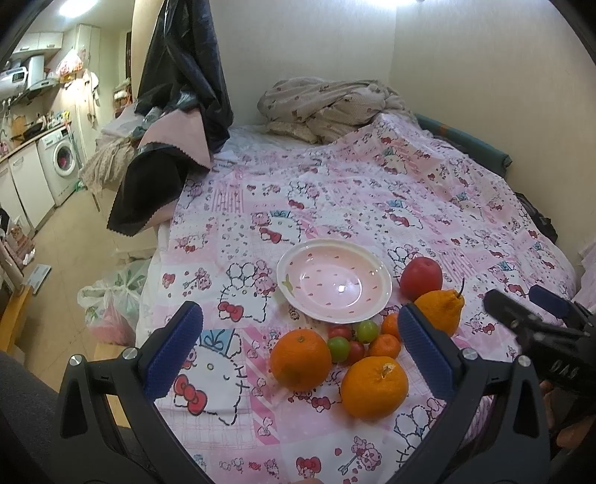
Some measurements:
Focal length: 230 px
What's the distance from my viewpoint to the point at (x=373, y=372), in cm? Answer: ~21 centimeters
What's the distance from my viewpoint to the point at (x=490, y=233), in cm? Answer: ~54 centimeters
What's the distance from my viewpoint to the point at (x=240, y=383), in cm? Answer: ~24 centimeters
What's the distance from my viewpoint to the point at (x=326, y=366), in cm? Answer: ~23 centimeters
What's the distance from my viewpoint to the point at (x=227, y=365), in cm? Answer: ~26 centimeters
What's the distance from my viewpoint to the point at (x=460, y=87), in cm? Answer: ~94 centimeters
